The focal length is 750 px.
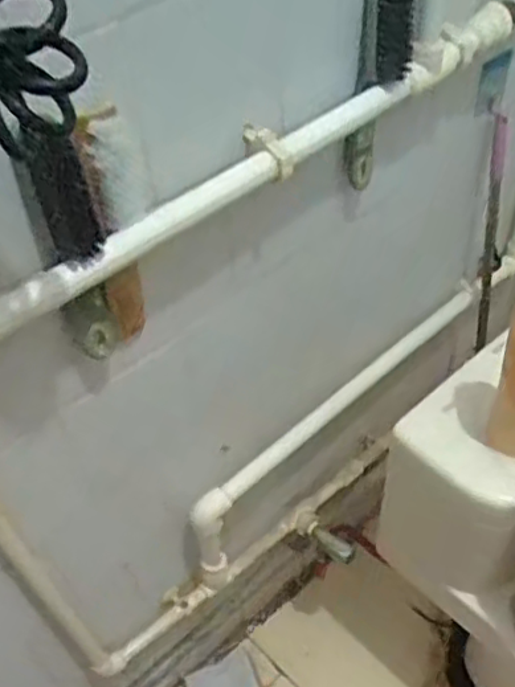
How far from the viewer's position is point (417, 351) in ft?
3.927

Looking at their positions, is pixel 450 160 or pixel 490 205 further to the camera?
pixel 490 205

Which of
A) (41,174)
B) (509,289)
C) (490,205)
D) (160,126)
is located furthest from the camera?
(509,289)

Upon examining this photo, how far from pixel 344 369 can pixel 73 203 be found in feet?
1.919

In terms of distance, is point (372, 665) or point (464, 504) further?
point (372, 665)

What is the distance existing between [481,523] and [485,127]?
1.582 ft

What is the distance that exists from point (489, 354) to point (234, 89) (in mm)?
404

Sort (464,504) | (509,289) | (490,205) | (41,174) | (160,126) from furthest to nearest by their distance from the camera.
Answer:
1. (509,289)
2. (490,205)
3. (160,126)
4. (464,504)
5. (41,174)

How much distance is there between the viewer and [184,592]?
1.051m

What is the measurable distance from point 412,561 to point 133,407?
39.6 centimetres

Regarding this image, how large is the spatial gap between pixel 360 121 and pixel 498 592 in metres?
0.555

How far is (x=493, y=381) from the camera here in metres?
0.876

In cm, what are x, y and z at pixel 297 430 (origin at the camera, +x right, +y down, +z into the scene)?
(5.5, 12.1, 103.0)

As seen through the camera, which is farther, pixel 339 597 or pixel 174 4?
pixel 339 597

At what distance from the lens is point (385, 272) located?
1035 mm

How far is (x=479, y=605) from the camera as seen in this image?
881 mm

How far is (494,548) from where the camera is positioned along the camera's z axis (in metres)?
0.804

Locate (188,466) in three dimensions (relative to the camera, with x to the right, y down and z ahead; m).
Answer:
(-0.084, 0.153, 0.924)

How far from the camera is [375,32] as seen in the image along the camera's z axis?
0.732 m

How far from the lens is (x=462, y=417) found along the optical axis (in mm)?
840

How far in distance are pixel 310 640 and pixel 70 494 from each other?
2.178 feet

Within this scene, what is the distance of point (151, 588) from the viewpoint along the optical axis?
1015 millimetres

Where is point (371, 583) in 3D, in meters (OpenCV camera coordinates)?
(0.211, 0.445, 1.336)
